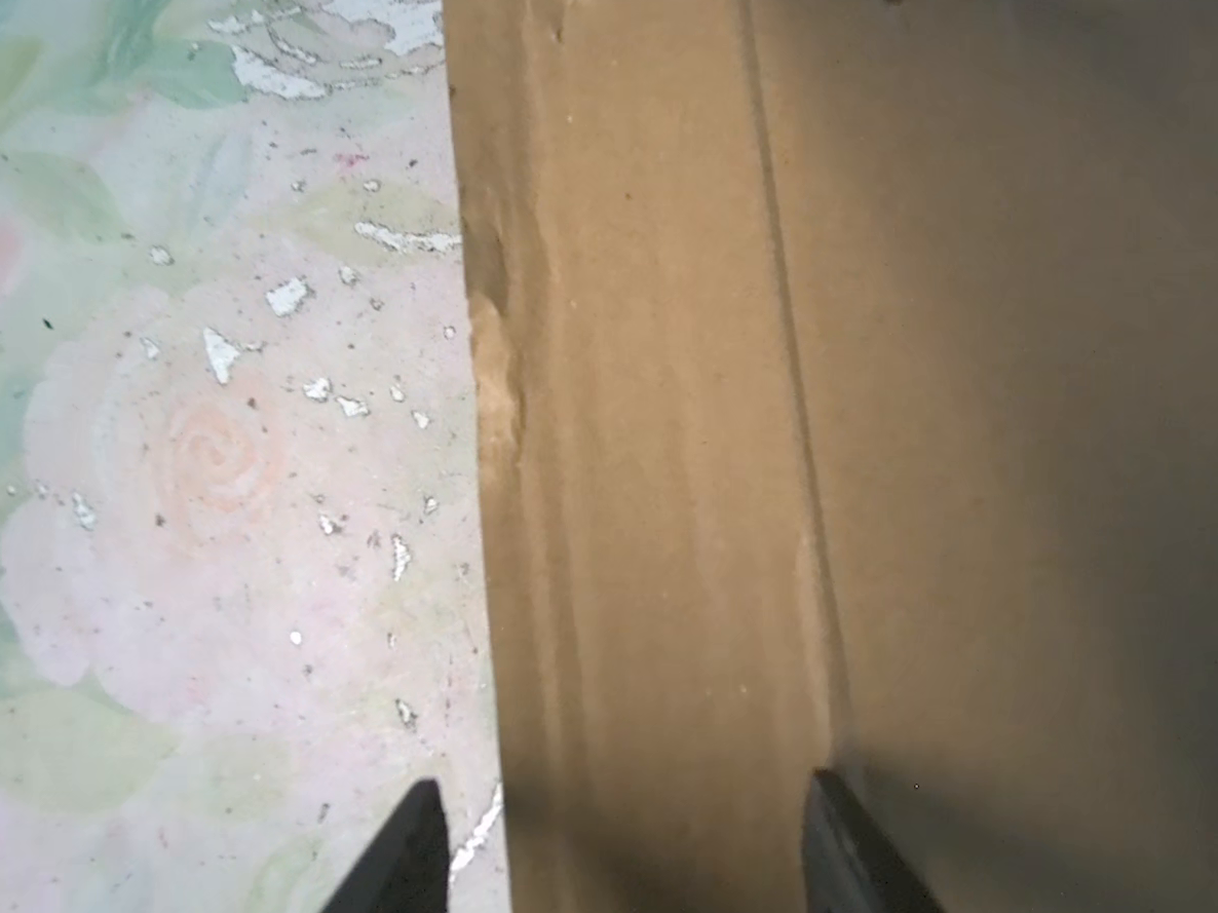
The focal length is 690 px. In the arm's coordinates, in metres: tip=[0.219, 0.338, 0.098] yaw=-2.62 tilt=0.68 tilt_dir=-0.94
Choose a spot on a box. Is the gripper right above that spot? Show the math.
Box: at (1107, 304)
Going straight down, the gripper lands at: (610, 801)
Offset right in the picture: about 0.080 m
Offset up in the picture: about 0.069 m
Picture right, in the arm's axes = (cos(yaw), sin(yaw)) = (cos(-2.62), sin(-2.62)) = (-0.867, -0.498)
Picture up, in the arm's axes = (-sin(yaw), cos(yaw)) = (0.498, -0.867)
Move = offset right * picture right + offset up * picture up = 0.080 * (-0.867, -0.498) + 0.069 * (0.498, -0.867) = (-0.035, -0.100) m
New position = tip + move = (0.219, 0.338) + (-0.035, -0.100) = (0.184, 0.238) m
Length of the move = sqrt((-0.035)^2 + (-0.100)^2) = 0.106 m
Lined up (within 0.02 m)? 0.106 >= 0.02, so no
